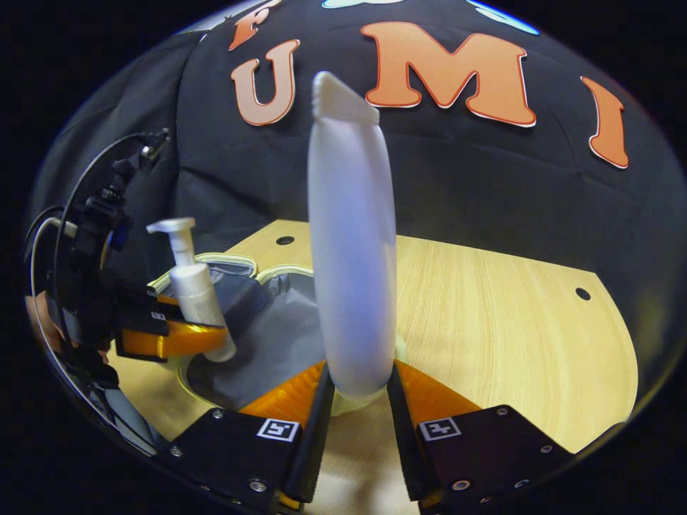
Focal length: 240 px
For the spot at (421, 194) versus the spot at (428, 159), the deeper object is the spot at (421, 194).
Looking through the camera, the spot at (484, 161) is about 38.6 centimeters away.
In camera coordinates, the spot at (243, 329) has a depth of 35.0 centimeters.
Looking through the camera, the spot at (476, 341) is about 31.4 centimeters away.
